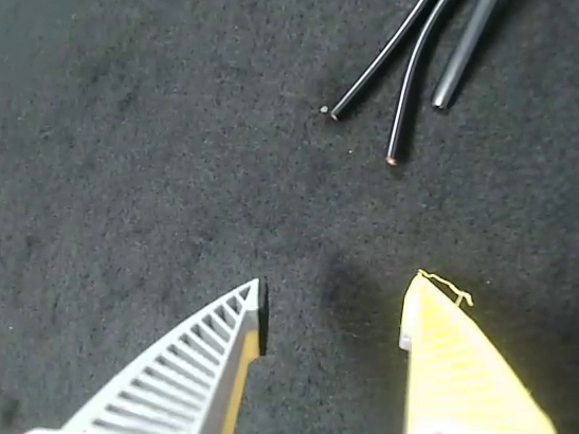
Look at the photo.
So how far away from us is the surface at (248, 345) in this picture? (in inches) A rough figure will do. Roughly 4 in from the viewpoint.
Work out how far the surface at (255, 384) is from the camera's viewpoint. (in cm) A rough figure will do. Roughly 14 cm.
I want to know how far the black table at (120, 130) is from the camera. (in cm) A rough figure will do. I'd say 17 cm.
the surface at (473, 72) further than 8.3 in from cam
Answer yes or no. no
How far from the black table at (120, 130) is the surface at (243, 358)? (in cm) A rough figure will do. My estimate is 10 cm.
